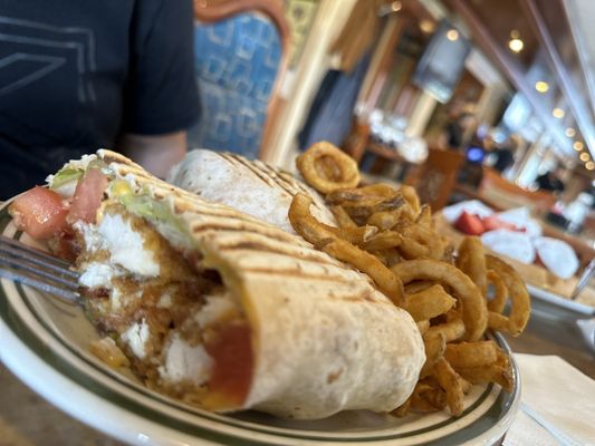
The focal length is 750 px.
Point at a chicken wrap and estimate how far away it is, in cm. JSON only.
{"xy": [226, 298], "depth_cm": 26.2}
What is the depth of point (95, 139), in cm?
54.7
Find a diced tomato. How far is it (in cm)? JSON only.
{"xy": [230, 366], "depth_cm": 24.9}
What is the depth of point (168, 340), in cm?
28.2
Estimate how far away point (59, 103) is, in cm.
49.9
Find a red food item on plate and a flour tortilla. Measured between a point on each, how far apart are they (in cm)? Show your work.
Red food item on plate: at (39, 213), depth ≈ 31.8 cm
Flour tortilla: at (297, 311), depth ≈ 25.2 cm
Offset across the image ≈ 11.4 cm
Depth offset = 31.8 − 25.2 = 6.6 cm
Straight-line distance = √(offset across the image² + depth offset²) = √(11.4² + 6.6²) = 13.2 cm
